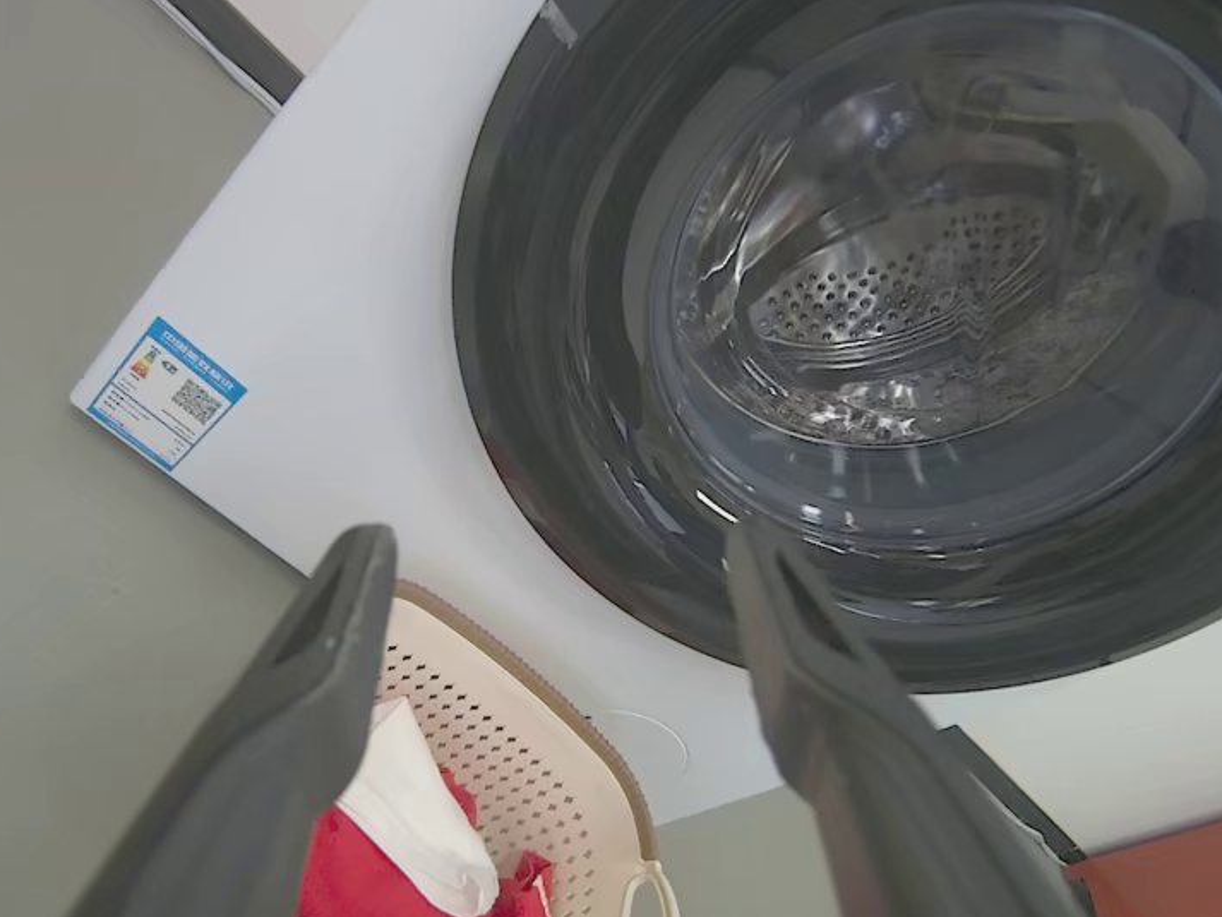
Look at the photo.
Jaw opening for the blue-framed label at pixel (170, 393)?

6.7 centimeters.

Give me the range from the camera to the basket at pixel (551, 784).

60.1 centimeters.

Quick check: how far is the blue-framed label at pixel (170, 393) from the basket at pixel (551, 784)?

37.7 centimeters.

